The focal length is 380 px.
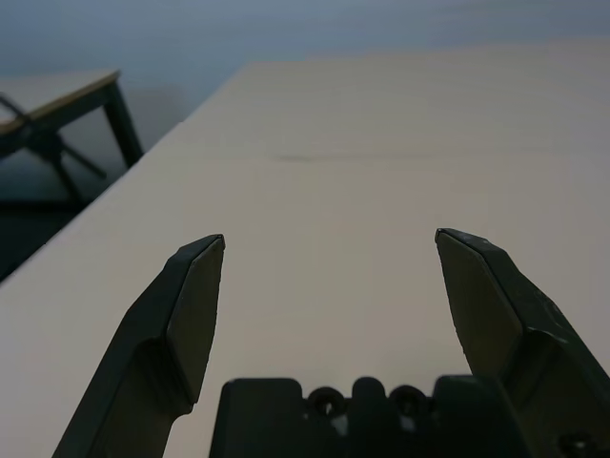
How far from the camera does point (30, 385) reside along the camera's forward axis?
21.7cm

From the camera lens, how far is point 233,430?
0.183 feet

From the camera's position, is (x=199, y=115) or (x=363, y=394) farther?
(x=199, y=115)

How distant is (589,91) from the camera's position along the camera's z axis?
545 mm

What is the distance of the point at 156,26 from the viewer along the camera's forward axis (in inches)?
45.09

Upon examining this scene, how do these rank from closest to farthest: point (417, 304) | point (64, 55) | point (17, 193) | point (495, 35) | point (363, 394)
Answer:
point (363, 394) → point (417, 304) → point (495, 35) → point (64, 55) → point (17, 193)

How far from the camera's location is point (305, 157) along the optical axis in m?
0.455

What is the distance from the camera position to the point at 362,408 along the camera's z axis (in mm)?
59

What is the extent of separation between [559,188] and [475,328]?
0.319 metres

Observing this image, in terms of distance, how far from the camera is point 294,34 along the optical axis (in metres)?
1.000

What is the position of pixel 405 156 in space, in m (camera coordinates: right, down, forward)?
(0.114, -0.085, 0.431)

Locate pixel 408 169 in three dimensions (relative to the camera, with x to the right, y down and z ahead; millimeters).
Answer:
(110, -66, 404)

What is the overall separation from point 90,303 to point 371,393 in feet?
0.890

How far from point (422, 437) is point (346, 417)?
0.45 inches

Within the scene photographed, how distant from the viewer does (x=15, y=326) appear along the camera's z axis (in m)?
0.259

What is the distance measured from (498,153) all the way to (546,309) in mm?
387

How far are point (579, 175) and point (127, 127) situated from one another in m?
1.150

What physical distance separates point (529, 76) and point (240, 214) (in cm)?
57.4

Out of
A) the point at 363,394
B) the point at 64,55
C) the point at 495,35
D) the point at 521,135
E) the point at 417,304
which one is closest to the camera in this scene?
the point at 363,394

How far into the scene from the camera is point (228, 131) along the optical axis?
21.97 inches

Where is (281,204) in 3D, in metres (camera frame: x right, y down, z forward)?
(-0.024, -0.025, 0.368)

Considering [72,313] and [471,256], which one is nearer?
[471,256]

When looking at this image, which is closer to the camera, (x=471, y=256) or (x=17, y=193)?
(x=471, y=256)
